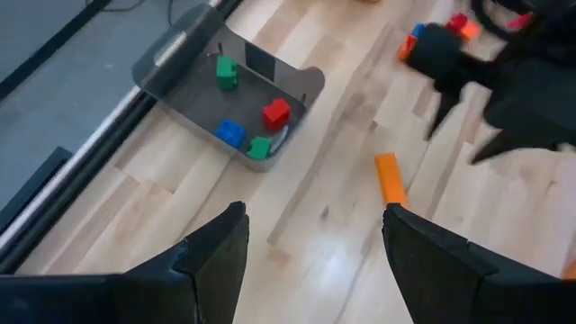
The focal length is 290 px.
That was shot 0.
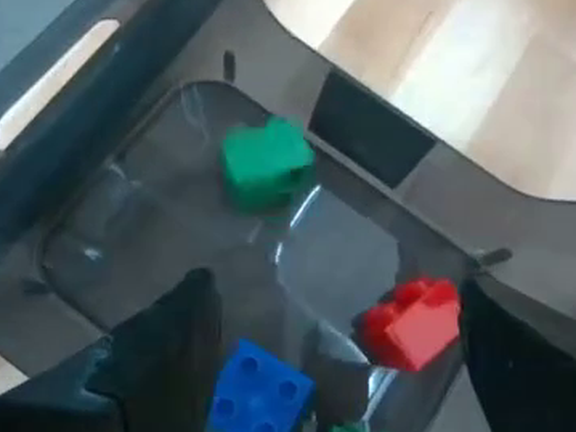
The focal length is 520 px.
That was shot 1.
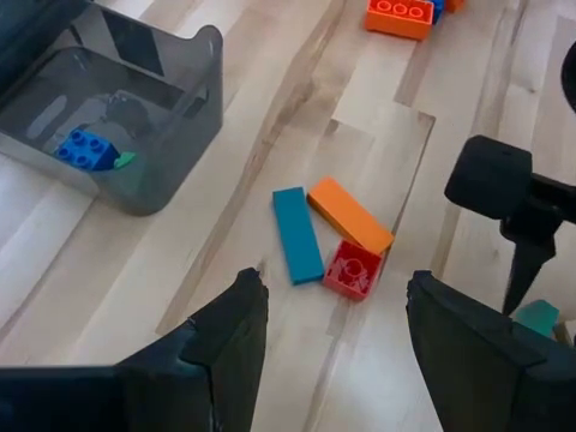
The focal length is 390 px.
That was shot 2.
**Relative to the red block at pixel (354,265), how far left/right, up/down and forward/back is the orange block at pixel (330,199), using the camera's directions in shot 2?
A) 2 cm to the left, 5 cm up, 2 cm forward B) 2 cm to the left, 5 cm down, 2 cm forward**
A

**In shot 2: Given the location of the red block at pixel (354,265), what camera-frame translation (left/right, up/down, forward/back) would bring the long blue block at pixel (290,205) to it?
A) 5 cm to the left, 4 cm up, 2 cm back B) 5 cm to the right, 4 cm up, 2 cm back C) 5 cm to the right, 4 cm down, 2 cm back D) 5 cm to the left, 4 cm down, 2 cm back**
C

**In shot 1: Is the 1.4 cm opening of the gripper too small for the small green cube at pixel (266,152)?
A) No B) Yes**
B

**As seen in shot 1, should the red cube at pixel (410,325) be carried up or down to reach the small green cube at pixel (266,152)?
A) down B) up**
B

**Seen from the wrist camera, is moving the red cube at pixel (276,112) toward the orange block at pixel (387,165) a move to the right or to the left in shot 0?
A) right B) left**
A

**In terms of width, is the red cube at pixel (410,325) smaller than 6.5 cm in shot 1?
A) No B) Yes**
B

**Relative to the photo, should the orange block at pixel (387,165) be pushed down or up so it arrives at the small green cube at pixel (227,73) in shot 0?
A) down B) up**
B

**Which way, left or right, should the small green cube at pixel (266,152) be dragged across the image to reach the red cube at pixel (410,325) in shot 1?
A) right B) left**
A

